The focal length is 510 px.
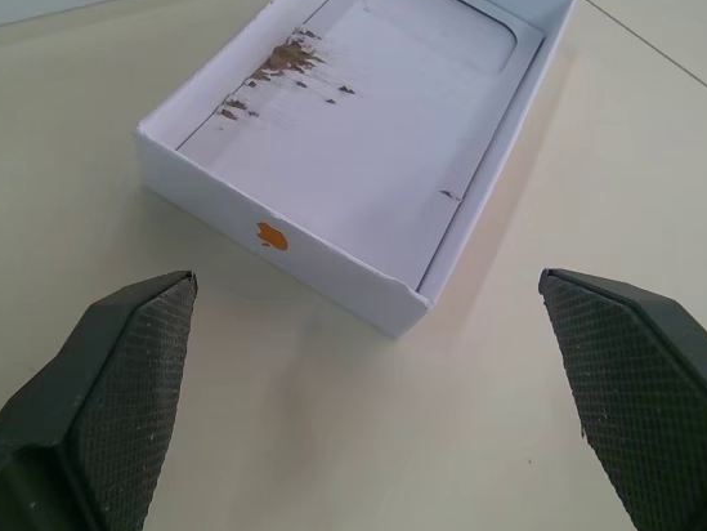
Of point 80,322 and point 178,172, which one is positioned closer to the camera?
point 80,322

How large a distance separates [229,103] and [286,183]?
4.0 cm

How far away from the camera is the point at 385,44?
230 mm

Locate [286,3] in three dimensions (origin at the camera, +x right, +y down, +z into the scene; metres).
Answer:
(-0.026, -0.100, 0.189)

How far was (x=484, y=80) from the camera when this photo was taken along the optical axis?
235 millimetres

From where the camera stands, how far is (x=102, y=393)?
6.1cm

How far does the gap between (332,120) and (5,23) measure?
12.3cm

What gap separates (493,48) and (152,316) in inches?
8.97

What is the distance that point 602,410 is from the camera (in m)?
0.084

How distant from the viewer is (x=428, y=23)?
246mm

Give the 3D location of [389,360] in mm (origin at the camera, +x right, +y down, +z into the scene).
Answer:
(11, 30, 161)

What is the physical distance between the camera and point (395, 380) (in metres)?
0.158

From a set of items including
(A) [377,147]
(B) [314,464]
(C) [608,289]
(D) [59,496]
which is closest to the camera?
(D) [59,496]

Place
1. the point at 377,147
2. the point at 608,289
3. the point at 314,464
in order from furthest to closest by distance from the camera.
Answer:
the point at 377,147 > the point at 314,464 > the point at 608,289

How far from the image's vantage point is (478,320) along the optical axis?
175 mm

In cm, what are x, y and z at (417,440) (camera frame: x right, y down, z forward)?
(1.9, 5.1, 15.1)

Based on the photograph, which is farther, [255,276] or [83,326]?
[255,276]

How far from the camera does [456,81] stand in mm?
231

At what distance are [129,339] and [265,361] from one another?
0.082 m

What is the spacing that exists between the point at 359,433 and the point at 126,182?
0.108 meters

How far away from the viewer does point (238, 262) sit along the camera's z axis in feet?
0.528

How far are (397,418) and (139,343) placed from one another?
0.098 meters

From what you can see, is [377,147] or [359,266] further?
[377,147]
